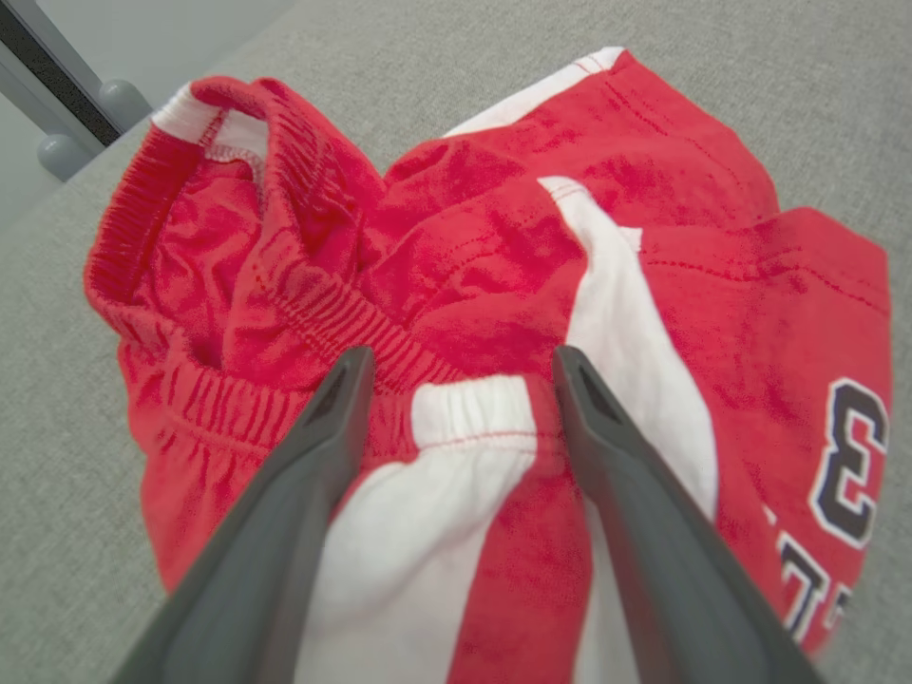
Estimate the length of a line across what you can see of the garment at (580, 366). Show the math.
Real size ≈ 20.5 cm
Opposite edges: (129, 400), (888, 344)
Size in the image = √((888 − 129)² + (400 − 344)²) = 761 px
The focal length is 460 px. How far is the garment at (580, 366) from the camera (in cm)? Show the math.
Depth = focal length × real size / size in the image = 460 × 20.5 / 761 = 12.4 cm
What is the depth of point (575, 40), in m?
0.199
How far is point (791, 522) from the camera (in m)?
0.089
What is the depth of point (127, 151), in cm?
21.9
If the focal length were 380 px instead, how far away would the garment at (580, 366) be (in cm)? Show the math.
Depth = focal length × real size / size in the image = 380 × 20.5 / 761 = 10.2 cm
